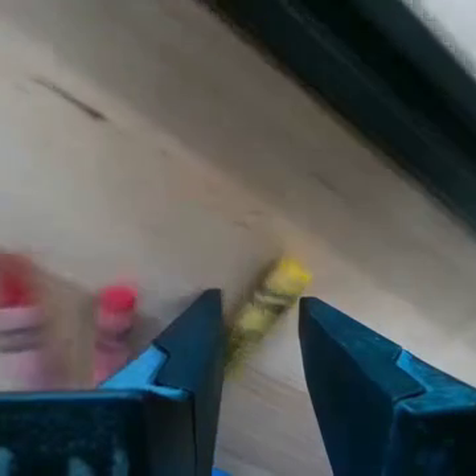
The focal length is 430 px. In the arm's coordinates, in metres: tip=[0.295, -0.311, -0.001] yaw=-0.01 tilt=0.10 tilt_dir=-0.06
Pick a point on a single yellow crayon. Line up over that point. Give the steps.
Single yellow crayon: at (271, 294)
Where the gripper would land: (270, 307)
Gap right in the picture ≈ 0.000 m
Gap up in the picture ≈ 0.004 m
Picture right, in the arm's axes = (cos(yaw), sin(yaw)) = (cos(-0.01), sin(-0.01)) = (1.000, -0.010)
Picture up, in the arm's axes = (-sin(yaw), cos(yaw)) = (0.010, 1.000)
Move = gap right · picture right + gap up · picture up = 0.000 · (1.000, -0.010) + 0.004 · (0.010, 1.000) = (0.000, 0.004) m
New position = tip + move = (0.295, -0.311) + (0.000, 0.004) = (0.295, -0.307) m
Distance to move = √(0.000² + 0.004²) = 0.004 m
Lined up already (within 0.02 m)? 0.004 < 0.02, so yes
